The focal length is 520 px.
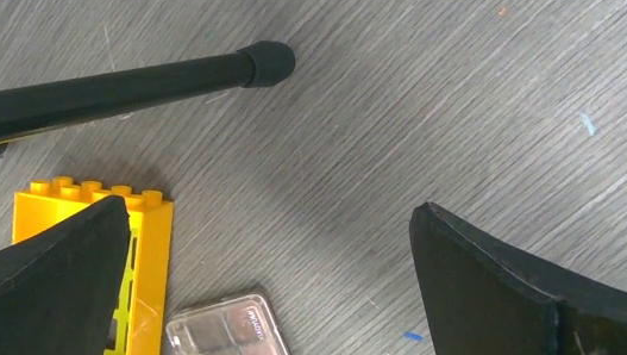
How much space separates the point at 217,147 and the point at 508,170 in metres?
0.12

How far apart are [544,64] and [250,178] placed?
12.9 centimetres

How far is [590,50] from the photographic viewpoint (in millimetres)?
195

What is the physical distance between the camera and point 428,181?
218mm

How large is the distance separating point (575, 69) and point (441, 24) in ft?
0.17

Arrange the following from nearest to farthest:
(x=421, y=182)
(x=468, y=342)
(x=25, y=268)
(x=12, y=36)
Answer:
1. (x=25, y=268)
2. (x=468, y=342)
3. (x=421, y=182)
4. (x=12, y=36)

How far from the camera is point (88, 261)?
116 millimetres

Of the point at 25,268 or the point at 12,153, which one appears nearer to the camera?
the point at 25,268

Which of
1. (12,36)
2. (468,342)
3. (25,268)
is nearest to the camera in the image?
(25,268)

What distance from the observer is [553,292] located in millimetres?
84

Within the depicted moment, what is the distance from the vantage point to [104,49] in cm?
23.2

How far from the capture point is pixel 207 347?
252 millimetres

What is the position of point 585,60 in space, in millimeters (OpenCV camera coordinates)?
(102, -44, 196)

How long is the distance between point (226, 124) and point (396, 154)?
0.248ft

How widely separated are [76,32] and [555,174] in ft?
0.72

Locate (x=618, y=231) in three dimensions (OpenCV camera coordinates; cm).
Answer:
(11.8, 2.1, 20.9)

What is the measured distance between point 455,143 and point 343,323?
0.314 feet

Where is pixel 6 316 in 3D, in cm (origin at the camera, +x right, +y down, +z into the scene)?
(-5.0, 2.3, 8.1)

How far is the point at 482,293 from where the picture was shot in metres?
0.10

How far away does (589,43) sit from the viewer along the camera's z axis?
19.5cm

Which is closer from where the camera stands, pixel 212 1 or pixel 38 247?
pixel 38 247

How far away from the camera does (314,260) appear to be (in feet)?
0.77
